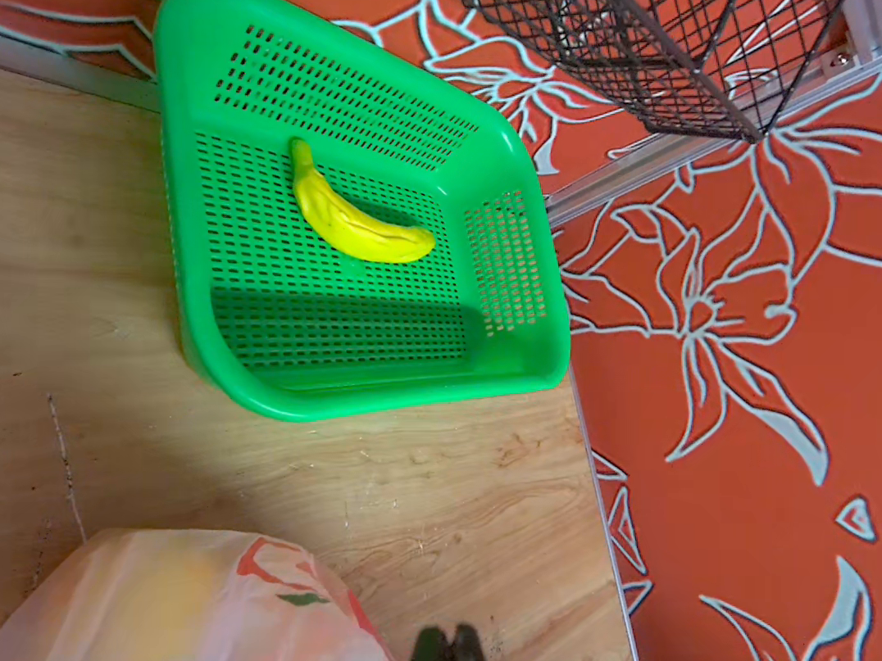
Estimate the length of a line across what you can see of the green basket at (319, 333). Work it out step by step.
True size: about 26.4 cm
Edges: (346, 31), (382, 410)
Size in the image = sqrt((382 - 346)^2 + (410 - 31)^2) = 381 px
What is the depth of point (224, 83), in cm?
39.8
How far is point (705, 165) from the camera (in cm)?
69.3
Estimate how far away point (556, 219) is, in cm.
81.6
